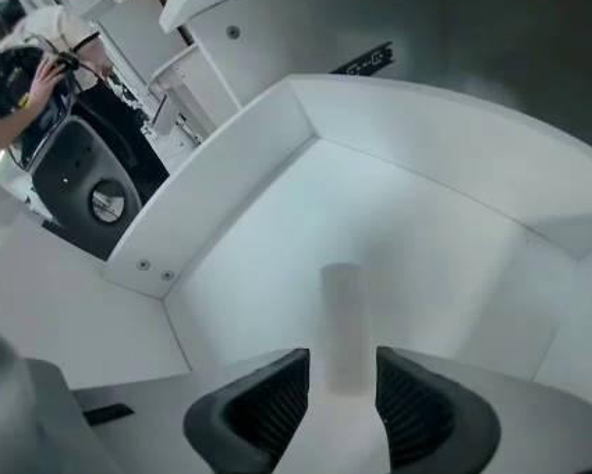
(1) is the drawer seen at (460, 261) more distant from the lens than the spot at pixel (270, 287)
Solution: nope
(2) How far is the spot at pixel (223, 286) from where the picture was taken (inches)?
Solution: 9.1 inches
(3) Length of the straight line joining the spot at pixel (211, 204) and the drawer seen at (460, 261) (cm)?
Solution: 27.7 centimeters
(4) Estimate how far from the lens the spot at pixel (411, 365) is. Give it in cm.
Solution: 6.8 centimeters
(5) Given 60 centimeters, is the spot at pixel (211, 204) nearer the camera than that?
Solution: yep
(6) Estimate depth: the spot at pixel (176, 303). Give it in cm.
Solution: 25.5 centimeters
